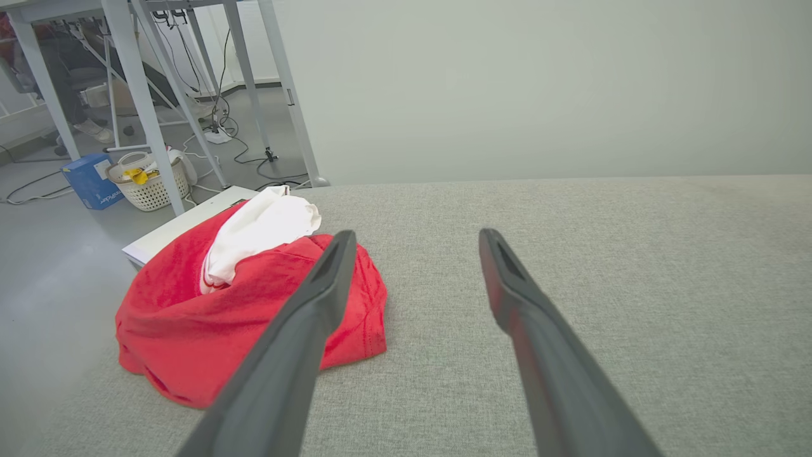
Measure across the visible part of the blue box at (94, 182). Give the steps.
True size: about 19.7 cm
Opposite edges: (81, 157), (106, 206)
Size in the image = sqrt((106 - 81)^2 + (206 - 157)^2) = 55 px
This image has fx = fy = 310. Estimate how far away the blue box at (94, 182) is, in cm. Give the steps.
Depth = focal length * true size / size in the image = 310 * 19.7 / 55 = 111.0 cm
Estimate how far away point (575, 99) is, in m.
0.560
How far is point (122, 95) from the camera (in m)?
1.675
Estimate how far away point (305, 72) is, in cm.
59.7
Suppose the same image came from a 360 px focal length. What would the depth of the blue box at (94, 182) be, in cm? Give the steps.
Depth = focal length * true size / size in the image = 360 * 19.7 / 55 = 128.9 cm
